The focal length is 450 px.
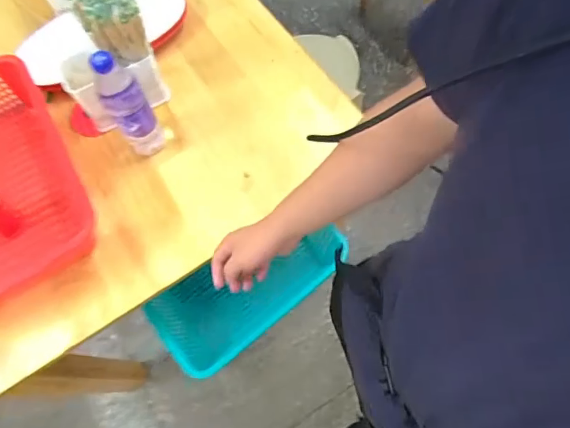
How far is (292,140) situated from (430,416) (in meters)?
0.495

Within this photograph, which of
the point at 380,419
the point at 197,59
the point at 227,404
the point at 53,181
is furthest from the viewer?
the point at 227,404

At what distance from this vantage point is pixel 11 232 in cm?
72.3

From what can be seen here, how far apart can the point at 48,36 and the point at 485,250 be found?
853 millimetres

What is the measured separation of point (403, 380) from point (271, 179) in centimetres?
40.7

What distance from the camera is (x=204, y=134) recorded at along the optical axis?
2.617 feet

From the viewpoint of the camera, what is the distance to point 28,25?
0.942 m

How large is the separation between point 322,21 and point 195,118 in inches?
47.49

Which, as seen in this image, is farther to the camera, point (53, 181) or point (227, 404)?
point (227, 404)

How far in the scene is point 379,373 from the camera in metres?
0.508

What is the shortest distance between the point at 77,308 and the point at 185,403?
756 millimetres

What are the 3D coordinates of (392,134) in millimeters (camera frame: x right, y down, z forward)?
(111, -84, 469)

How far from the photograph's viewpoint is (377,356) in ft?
1.672

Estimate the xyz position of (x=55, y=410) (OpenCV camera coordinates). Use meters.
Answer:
(-0.674, 0.567, 1.370)

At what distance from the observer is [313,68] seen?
817 mm

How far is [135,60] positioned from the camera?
68.8 centimetres

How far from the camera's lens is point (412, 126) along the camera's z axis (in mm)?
457

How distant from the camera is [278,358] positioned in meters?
1.385

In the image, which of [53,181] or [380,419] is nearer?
[380,419]

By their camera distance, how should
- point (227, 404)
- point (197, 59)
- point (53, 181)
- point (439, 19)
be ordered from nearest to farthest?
point (439, 19) < point (53, 181) < point (197, 59) < point (227, 404)

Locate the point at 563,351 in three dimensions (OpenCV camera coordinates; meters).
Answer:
(0.154, 0.074, 0.265)

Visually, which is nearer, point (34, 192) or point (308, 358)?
point (34, 192)

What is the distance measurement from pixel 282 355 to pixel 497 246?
1175 millimetres
